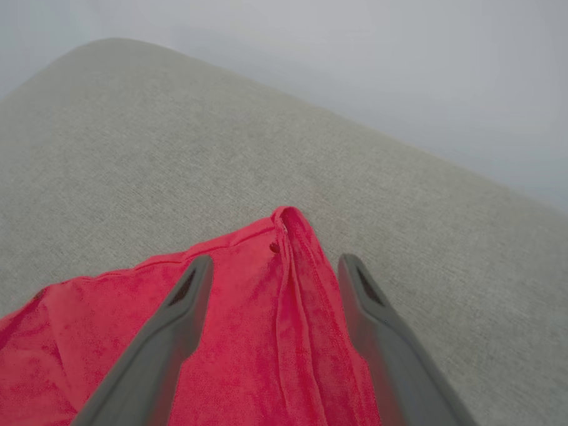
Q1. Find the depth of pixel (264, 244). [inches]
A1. I'd say 9.3 inches.

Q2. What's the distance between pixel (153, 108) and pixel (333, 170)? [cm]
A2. The distance is about 21.7 centimetres.

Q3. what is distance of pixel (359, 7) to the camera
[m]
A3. 0.323 metres.

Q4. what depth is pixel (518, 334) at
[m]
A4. Estimated at 0.200 metres.

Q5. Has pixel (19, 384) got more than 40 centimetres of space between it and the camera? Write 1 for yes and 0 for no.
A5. 0

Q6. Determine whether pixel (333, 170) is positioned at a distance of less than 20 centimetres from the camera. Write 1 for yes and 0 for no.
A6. 0

